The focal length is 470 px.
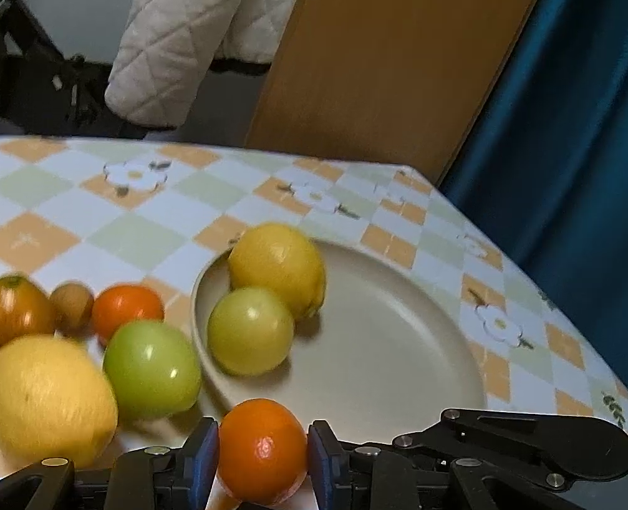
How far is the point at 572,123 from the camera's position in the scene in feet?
1.95

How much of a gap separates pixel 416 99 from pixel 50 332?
60.8cm

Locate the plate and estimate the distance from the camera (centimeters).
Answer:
[396, 346], 31.5 centimeters

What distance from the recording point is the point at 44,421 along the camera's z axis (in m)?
0.14

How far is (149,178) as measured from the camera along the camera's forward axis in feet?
1.28

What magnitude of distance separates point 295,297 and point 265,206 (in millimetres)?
171

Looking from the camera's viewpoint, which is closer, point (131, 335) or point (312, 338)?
point (131, 335)

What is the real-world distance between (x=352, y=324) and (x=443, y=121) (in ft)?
1.57

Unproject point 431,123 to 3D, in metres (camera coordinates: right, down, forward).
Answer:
(0.181, -0.205, 0.685)

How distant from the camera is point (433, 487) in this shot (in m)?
0.10

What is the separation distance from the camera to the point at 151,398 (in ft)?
0.61

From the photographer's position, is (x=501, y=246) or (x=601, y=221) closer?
(x=601, y=221)

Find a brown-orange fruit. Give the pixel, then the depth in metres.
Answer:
[12,315], 0.178 metres

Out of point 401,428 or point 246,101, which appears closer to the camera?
point 401,428

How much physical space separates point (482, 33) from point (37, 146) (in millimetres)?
592

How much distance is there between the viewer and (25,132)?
1.00 meters

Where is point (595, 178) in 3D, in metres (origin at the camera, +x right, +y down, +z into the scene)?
(0.396, -0.120, 0.565)

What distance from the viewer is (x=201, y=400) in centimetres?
22.8

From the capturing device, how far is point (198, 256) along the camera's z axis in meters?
0.32
